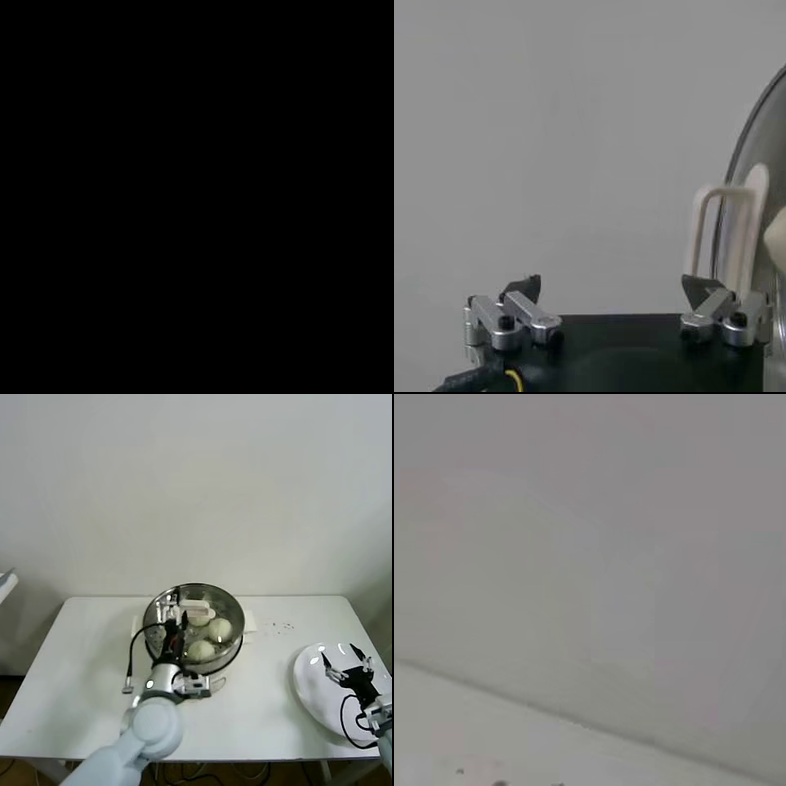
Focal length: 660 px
Q: Camera-to-spot at pixel [767, 637] range?
[1] 264 cm
[2] 25 cm
[3] 55 cm
[4] 121 cm
A: 3
Q: is the spot at pixel [534, 739] more distant from the lens than the spot at pixel [442, 763]
[1] Yes
[2] No
A: 1
Q: distance from camera to the spot at pixel [500, 719]?
[1] 5 cm
[2] 57 cm
[3] 26 cm
[4] 12 cm
A: 2
Q: Could you work out the distance between the spot at pixel [574, 585] and the spot at pixel [534, 739]?
[1] 14 cm
[2] 7 cm
[3] 2 cm
[4] 4 cm
A: 1
